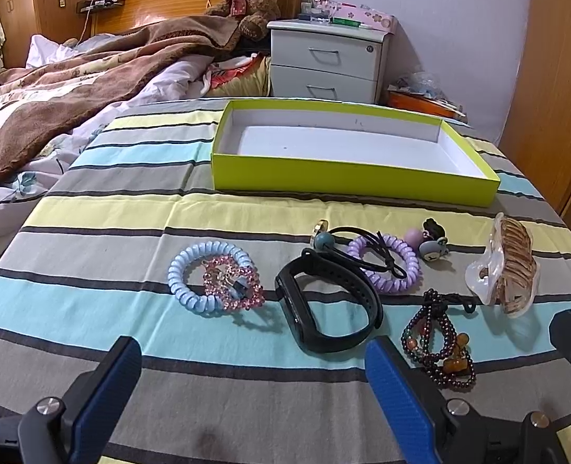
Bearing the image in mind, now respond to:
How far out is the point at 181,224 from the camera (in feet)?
0.756

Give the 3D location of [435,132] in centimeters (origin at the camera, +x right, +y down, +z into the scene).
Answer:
(20.1, -13.3, 38.2)

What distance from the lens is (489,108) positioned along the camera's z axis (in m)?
1.212

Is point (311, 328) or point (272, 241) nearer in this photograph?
point (311, 328)

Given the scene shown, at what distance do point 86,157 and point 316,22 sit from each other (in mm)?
1053

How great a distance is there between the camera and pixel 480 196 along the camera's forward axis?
27.5 cm

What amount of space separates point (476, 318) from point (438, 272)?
0.145 ft

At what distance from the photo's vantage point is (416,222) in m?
0.254

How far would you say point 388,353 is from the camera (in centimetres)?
10.0

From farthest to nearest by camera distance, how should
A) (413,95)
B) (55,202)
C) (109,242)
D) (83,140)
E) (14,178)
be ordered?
(413,95)
(83,140)
(14,178)
(55,202)
(109,242)

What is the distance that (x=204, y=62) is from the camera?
0.927 metres

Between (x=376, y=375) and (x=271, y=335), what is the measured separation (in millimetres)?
77

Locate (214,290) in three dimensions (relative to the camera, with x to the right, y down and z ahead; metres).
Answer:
(-0.041, 0.034, 0.180)

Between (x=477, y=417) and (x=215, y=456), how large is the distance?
109 mm

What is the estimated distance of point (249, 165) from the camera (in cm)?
25.0

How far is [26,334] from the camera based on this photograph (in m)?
0.145

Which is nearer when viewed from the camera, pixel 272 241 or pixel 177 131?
pixel 272 241

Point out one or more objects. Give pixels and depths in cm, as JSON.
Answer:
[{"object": "tablecloth", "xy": [163, 416], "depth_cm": 12.6}]
